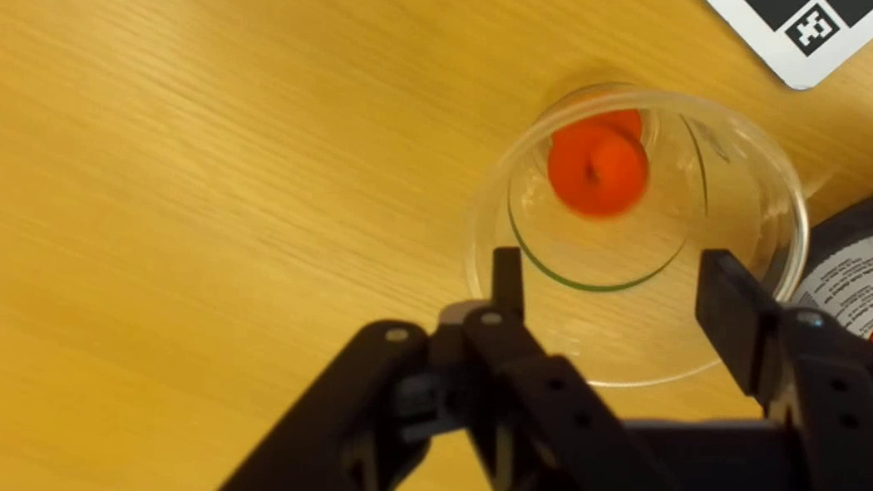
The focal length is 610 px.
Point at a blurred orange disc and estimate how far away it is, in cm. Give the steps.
Location: (597, 179)
Edge pixels: (547, 176), (647, 158)
Size in the image = sqrt((647 - 547)**2 + (176 - 158)**2) = 102 px
Real size ~ 4.0 cm
Distance from the camera = focal length * real size / size in the image = 610 * 4.0 / 102 = 23.9 cm
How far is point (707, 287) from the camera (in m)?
0.161
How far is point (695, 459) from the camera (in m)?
0.089
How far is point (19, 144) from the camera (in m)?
0.279
